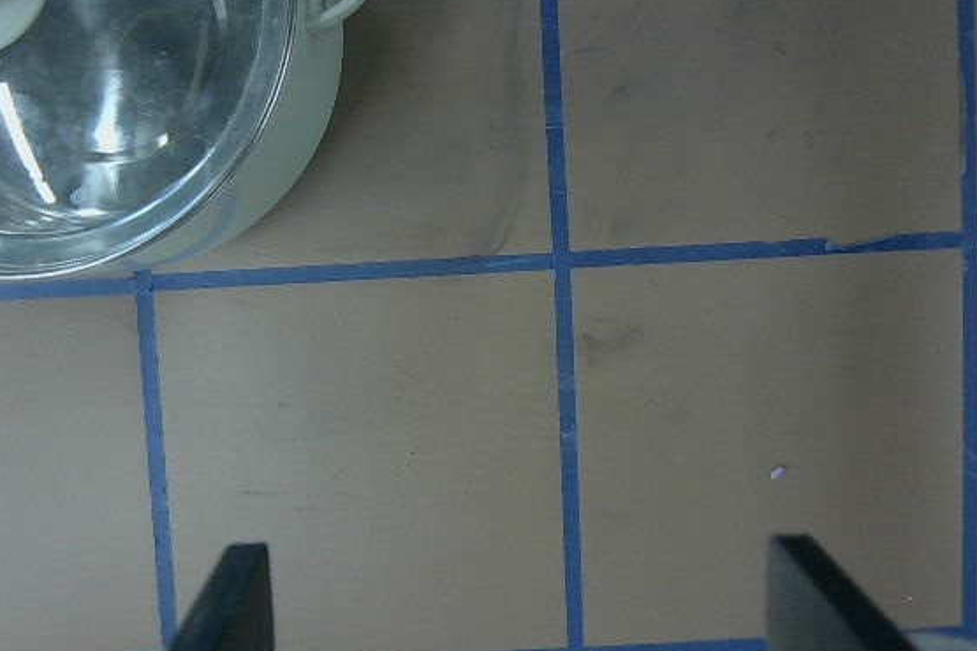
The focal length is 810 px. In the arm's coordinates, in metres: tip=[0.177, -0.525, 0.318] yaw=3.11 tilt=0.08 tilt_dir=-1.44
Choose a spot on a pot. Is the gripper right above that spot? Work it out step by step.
Pot: at (305, 80)
Going straight down, the gripper lands at: (481, 347)
Offset right in the image: about -0.079 m
Offset up in the image: about 0.136 m
Image right, in the arm's axes = (cos(yaw), sin(yaw)) = (cos(3.11), sin(3.11)) = (-1.000, 0.032)
Image up, in the arm's axes = (-sin(yaw), cos(yaw)) = (-0.032, -1.000)
Move = offset right * image right + offset up * image up = -0.079 * (-1.000, 0.032) + 0.136 * (-0.032, -1.000) = (0.075, -0.139) m
Goal = tip + move = (0.177, -0.525) + (0.075, -0.139) = (0.252, -0.664) m
Distance to move = sqrt(0.075^2 + (-0.139)^2) = 0.158 m
Lined up (within 0.02 m)? 0.158 >= 0.02, so no
